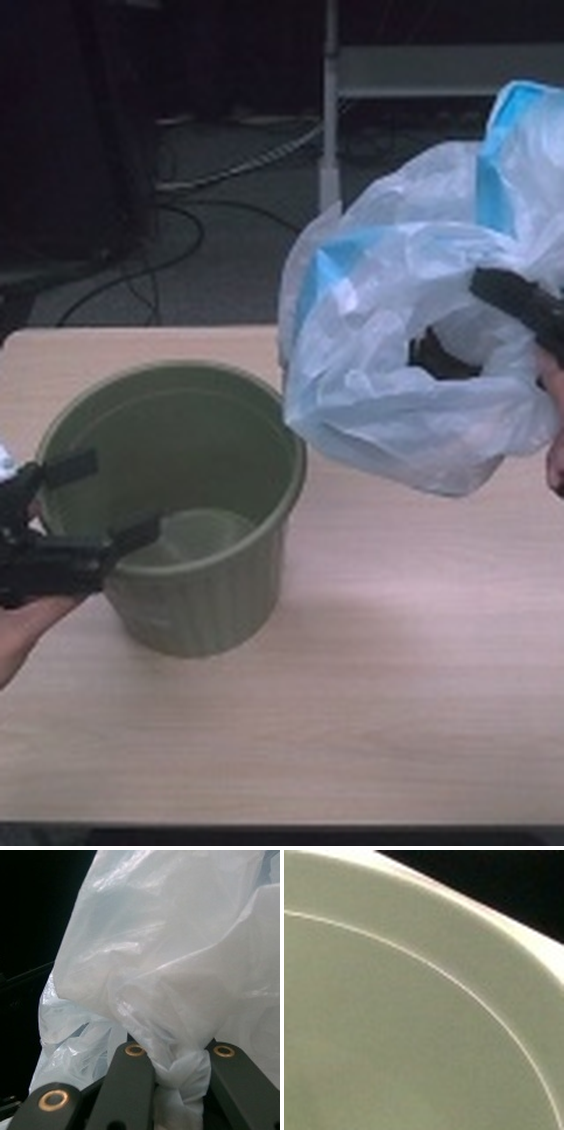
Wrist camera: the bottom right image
| lens-to-bare bin @ <334, 987> distance (cm) | 24.5 |
| camera depth of the surface at <314, 1044> (cm) | 25.3 |
| nearer the camera, the surface at <523, 990> or the surface at <316, 956> | surface at <523, 990> |
| the surface at <429, 948> range from camera (cm) | 23.1 |
| depth at the surface at <316, 971> (cm) | 24.4 |
